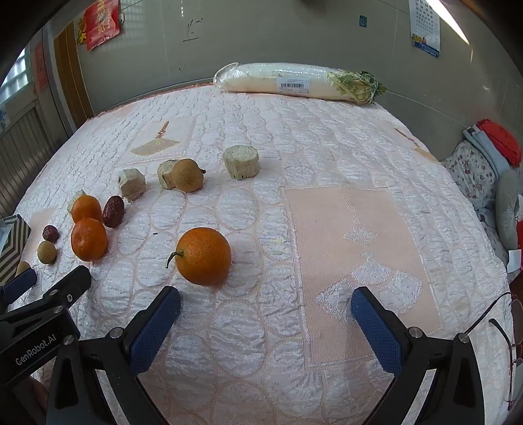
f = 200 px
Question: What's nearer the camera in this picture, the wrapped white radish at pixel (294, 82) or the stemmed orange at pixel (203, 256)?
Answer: The stemmed orange

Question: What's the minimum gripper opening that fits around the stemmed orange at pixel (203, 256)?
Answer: 3.1 centimetres

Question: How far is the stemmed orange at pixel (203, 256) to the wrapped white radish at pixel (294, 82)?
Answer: 34.4 centimetres

